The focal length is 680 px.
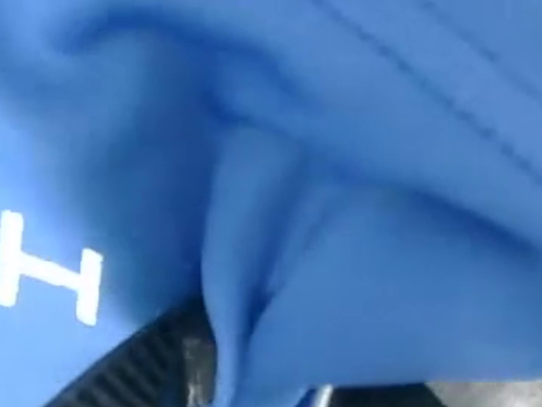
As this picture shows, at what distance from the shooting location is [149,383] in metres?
0.104

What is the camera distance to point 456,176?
10.0cm

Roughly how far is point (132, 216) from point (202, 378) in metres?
0.030

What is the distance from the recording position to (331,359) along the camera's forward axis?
10.8 centimetres

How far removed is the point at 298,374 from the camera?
109mm

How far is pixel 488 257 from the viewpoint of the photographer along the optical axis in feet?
0.341

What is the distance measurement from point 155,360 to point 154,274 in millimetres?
19

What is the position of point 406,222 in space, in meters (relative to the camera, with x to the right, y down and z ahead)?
(0.021, 0.003, 0.104)

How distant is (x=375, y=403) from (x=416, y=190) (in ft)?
0.109

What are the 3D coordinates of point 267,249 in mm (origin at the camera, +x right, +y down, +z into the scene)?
(0, 8, 111)

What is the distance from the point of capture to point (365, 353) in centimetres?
10.8

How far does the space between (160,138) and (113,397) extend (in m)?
0.040

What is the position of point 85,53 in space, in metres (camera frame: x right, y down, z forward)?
(-0.028, -0.023, 0.106)

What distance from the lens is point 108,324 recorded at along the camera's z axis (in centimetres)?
12.9

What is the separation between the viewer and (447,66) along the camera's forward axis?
95mm

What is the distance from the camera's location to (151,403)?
10.1 cm
